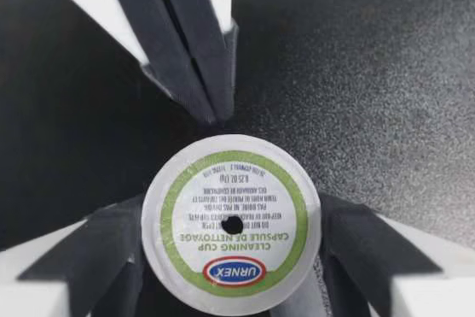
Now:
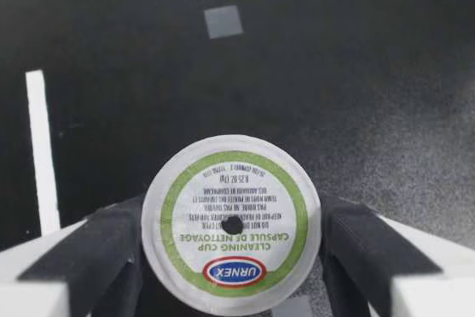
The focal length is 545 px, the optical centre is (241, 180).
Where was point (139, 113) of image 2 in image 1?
[69, 14]
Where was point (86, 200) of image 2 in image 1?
[0, 139]
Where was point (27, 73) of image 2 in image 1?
out of view
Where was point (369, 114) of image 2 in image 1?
[392, 5]
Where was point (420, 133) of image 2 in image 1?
[464, 29]
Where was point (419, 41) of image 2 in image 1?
out of view
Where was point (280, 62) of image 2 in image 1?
out of view
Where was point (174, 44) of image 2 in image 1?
out of view
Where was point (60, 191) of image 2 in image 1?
out of view
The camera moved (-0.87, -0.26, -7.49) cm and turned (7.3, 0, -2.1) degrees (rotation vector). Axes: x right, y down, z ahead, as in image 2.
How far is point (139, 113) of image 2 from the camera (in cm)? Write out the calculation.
In image 1: (69, 14)
Lens distortion: small
Without the rotation = (69, 14) rotated by (-7.3, 0, 2.1) degrees = (79, 81)
Parallax in x = 79 - 139 = -60 px
Pixels from centre = 79 - 241 = -162 px
Depth = (focal length * move right - pixels from centre * move ahead) / parallax = (545 * (-0.87) - (-162) * (-7.49)) / (-60) = (-474.15 - 1213.38) / (-60) = -1687.53 / (-60) = 28.1 cm
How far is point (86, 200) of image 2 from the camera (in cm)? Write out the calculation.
In image 1: (0, 139)
Lens distortion: small
Without the rotation = (0, 139) rotated by (-7.3, 0, 2.1) degrees = (1, 200)
Parallax in x = 1 - 86 = -85 px
Pixels from centre = 1 - 241 = -240 px
Depth = (focal length * move right - pixels from centre * move ahead) / parallax = (545 * (-0.87) - (-240) * (-7.49)) / (-85) = (-474.15 - 1797.6) / (-85) = -2271.75 / (-85) = 26.7 cm
